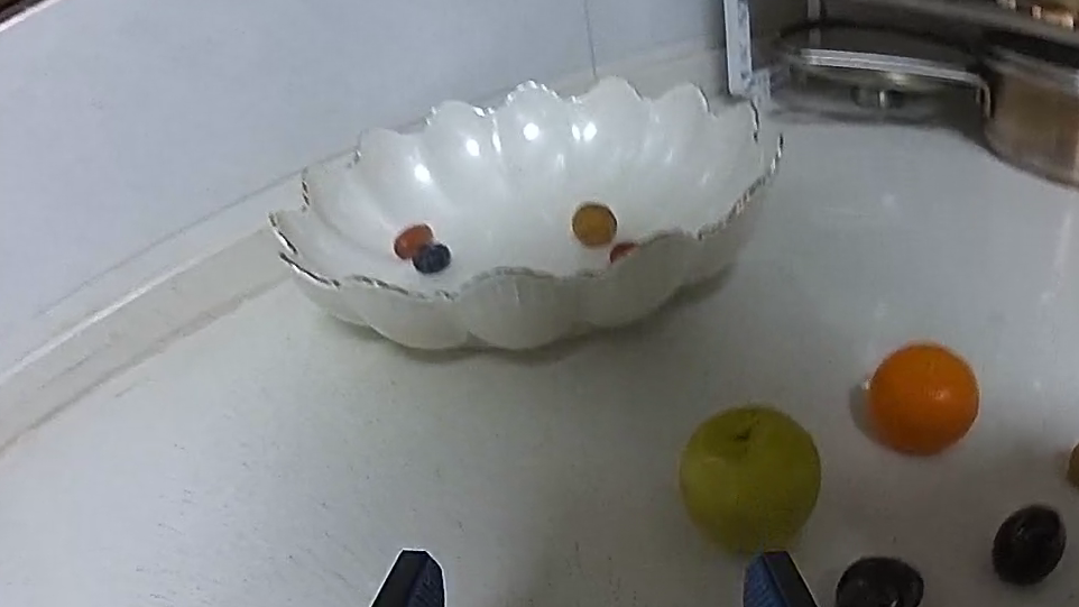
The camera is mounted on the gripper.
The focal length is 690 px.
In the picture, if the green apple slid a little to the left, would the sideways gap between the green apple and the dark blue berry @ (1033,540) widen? Yes
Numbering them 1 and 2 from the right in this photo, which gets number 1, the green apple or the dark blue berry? The dark blue berry
